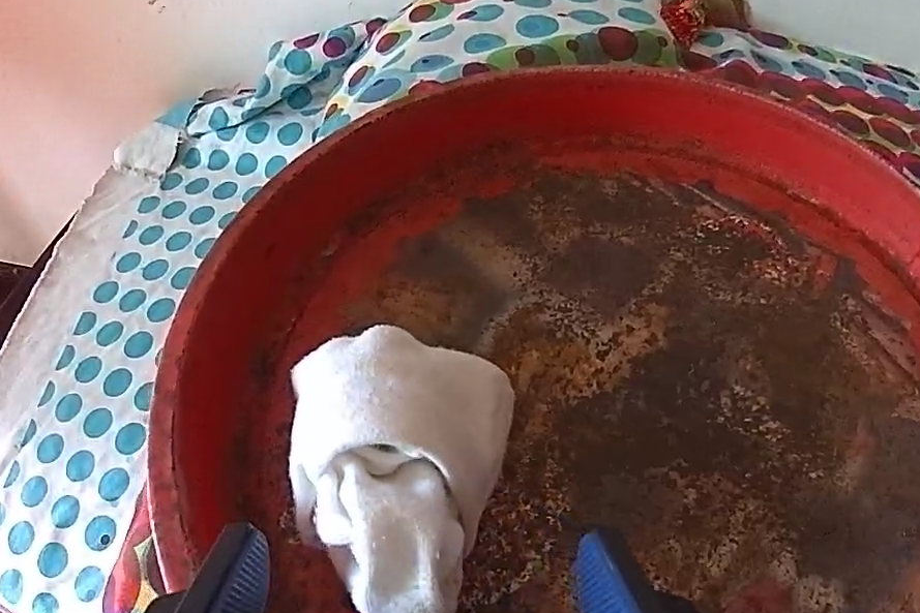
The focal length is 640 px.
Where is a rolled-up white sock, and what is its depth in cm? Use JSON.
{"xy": [398, 426], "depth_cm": 15.1}
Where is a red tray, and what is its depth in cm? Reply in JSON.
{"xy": [767, 365], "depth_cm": 20.6}
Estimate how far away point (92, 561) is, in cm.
33.7
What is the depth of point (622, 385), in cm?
20.8
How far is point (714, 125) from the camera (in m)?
0.265
